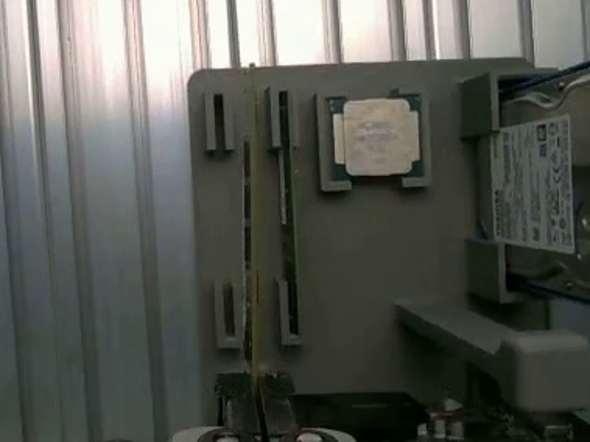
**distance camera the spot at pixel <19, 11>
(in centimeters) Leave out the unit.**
34.2

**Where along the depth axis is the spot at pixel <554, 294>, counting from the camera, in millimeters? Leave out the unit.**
317

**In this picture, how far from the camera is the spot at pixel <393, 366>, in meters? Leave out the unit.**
0.375

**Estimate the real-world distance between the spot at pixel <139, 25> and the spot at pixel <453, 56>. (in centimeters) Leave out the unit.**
19.0

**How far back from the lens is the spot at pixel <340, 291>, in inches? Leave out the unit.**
14.5

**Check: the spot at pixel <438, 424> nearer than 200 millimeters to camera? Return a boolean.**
false

